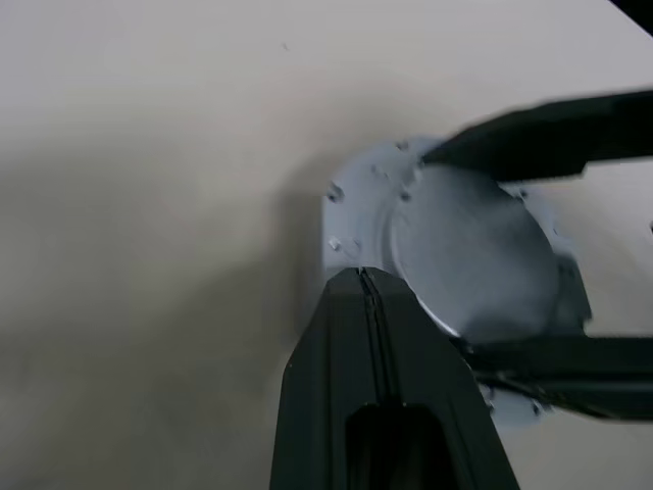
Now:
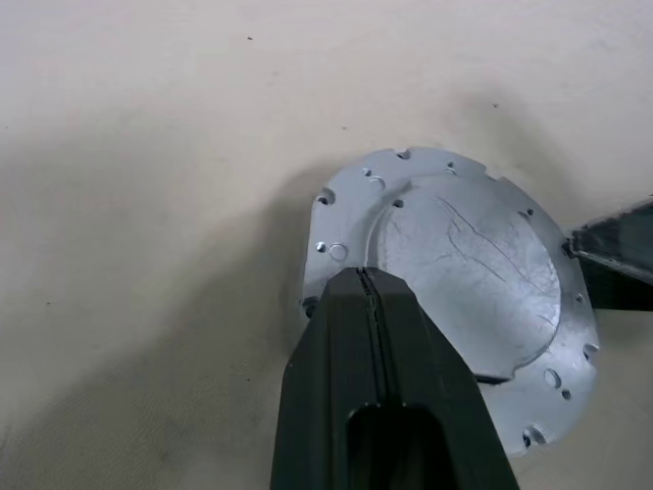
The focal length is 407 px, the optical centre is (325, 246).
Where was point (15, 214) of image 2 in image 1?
[68, 199]
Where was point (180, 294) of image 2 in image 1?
[210, 292]
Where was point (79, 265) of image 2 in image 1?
[120, 253]
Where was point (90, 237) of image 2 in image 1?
[133, 228]
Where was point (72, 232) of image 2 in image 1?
[118, 222]
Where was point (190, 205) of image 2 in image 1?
[227, 210]
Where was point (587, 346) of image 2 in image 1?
moved
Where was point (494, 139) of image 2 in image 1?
hidden
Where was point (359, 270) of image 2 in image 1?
on the gripper
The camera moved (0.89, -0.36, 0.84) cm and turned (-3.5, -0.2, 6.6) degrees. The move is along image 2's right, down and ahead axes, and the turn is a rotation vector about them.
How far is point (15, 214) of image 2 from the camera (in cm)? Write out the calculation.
Match in image 1: (68, 199)
Lens distortion: small
Without the rotation = (68, 199) rotated by (3.5, 0.2, -6.6) degrees = (63, 204)
Parallax in x = 63 - 15 = 48 px
Pixels from centre = 63 - 325 = -262 px
Depth = (focal length * move right - pixels from centre * move ahead) / parallax = (407 * 0.89 - (-262) * 0.84) / 48 = (362.23 - (-220.08)) / 48 = 582.31 / 48 = 12.1 cm
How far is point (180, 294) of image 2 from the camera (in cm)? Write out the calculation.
Match in image 1: (210, 292)
Lens distortion: small
Without the rotation = (210, 292) rotated by (3.5, 0.2, -6.6) degrees = (217, 280)
Parallax in x = 217 - 180 = 37 px
Pixels from centre = 217 - 325 = -108 px
Depth = (focal length * move right - pixels from centre * move ahead) / parallax = (407 * 0.89 - (-108) * 0.84) / 37 = (362.23 - (-90.72)) / 37 = 452.95 / 37 = 12.2 cm
